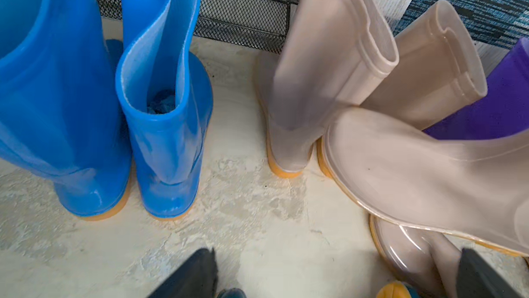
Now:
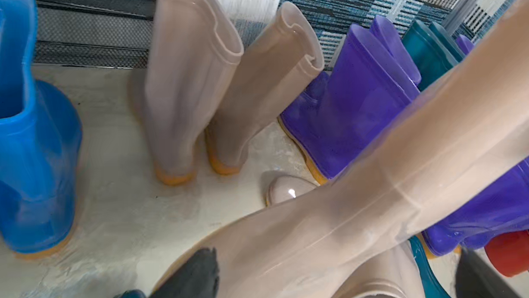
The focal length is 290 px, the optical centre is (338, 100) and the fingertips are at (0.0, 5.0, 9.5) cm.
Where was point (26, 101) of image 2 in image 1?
[181, 95]
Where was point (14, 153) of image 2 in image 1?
[161, 144]
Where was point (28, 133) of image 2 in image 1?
[178, 130]
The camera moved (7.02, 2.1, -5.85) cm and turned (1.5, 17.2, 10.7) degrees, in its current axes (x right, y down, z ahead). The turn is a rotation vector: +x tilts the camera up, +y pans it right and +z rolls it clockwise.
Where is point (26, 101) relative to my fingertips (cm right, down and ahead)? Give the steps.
In image 1: (181, 95)
Lens distortion: small
With the camera's turn undone = (181, 95) rotated by (-1.5, -17.2, -10.7) degrees = (45, 149)
Parallax in y = 149 - 101 = 48 px
Pixels from centre = 149 - 100 = 49 px
Depth = (focal length × move down - pixels from centre × move ahead) / parallax = (290 × 2.1 - 49 × (-5.85)) / 48 = (609 - (-286.65)) / 48 = 895.65 / 48 = 18.7 cm
Right of the camera = (x - centre x) × depth / focal length = (26 - 338) × 18.7 / 290 = -20.1 cm
Down from the camera = (y - centre y) × depth / focal length = (101 - 100) × 18.7 / 290 = 0.1 cm
From the fingertips = (right, down, depth) - fingertips = (-20.1, 0.1, 18.7) - (0.0, 5.0, 9.5) = (-20.1, -4.9, 9.2) cm
Would closing now pinch that exact spot? no
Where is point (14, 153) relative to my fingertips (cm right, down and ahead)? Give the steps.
In image 1: (161, 144)
Lens distortion: small
With the camera's turn undone = (161, 144) rotated by (-1.5, -17.2, -10.7) degrees = (25, 217)
Parallax in y = 217 - 153 = 64 px
Pixels from centre = 217 - 100 = 117 px
Depth = (focal length × move down - pixels from centre × move ahead) / parallax = (290 × 2.1 - 117 × (-5.85)) / 64 = (609 - (-684.45)) / 64 = 1293.45 / 64 = 20.2 cm
Right of the camera ≈ -22.7 cm
Down from the camera ≈ 3.5 cm
From the fingertips = (right, down, depth) - fingertips = (-22.7, 3.5, 20.2) - (0.0, 5.0, 9.5) = (-22.7, -1.5, 10.7) cm
Would closing now pinch that exact spot? no
